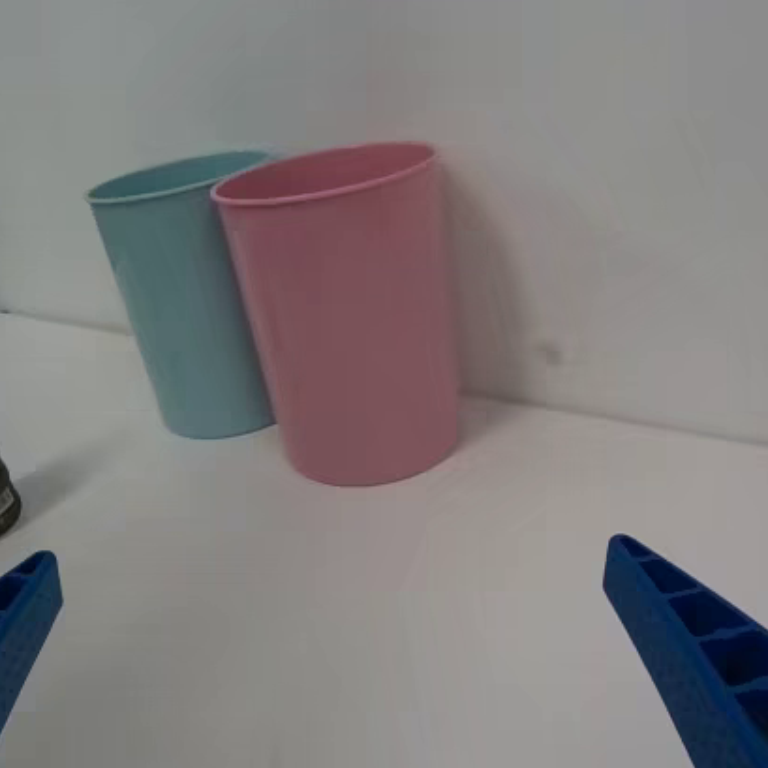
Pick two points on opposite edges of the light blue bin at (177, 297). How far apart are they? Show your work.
Real size ≈ 25.5 cm
Edges: (181, 160), (181, 436)
Apparent size = 436 - 160 = 276 px
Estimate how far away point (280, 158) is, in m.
0.631
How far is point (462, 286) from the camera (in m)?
0.604
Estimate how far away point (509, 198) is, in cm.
54.3
